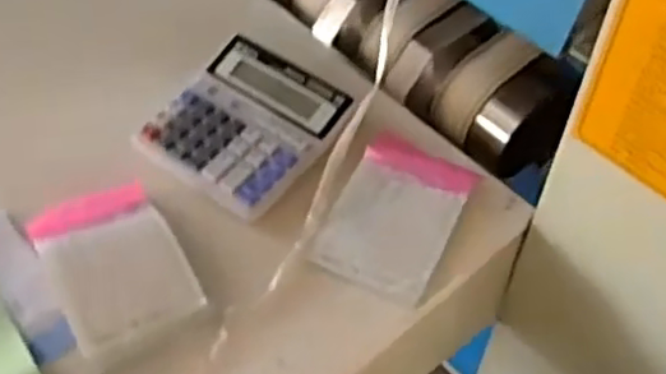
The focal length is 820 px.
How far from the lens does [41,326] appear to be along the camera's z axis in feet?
2.202

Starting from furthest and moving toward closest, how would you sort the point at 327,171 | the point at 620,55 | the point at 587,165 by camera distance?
the point at 327,171 → the point at 587,165 → the point at 620,55

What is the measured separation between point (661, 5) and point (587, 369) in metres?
0.445

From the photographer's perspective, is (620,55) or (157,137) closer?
(620,55)

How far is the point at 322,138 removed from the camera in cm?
76.8

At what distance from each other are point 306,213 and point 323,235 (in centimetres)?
2.6

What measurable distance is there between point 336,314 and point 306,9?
392 mm

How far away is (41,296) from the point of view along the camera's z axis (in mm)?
691

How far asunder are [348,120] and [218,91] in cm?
13.8

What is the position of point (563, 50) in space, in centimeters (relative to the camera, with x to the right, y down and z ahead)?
(18.3, -10.9, 65.3)

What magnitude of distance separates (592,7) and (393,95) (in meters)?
0.252

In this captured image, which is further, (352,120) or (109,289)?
(352,120)

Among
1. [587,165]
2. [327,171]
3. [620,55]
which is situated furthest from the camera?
[327,171]

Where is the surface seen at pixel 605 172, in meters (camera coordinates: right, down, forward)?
(0.212, -0.011, 0.640)

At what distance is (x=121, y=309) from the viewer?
0.667 m

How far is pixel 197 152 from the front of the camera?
76.8 centimetres

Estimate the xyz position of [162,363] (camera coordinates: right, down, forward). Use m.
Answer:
(-0.135, 0.140, 0.653)

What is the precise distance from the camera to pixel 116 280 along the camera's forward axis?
68.0 cm

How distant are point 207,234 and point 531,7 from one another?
1.090ft

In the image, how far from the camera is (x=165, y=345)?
2.164ft

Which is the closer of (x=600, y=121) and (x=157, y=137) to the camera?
(x=600, y=121)

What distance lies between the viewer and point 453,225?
0.726 metres

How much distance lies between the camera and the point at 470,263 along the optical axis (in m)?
0.709
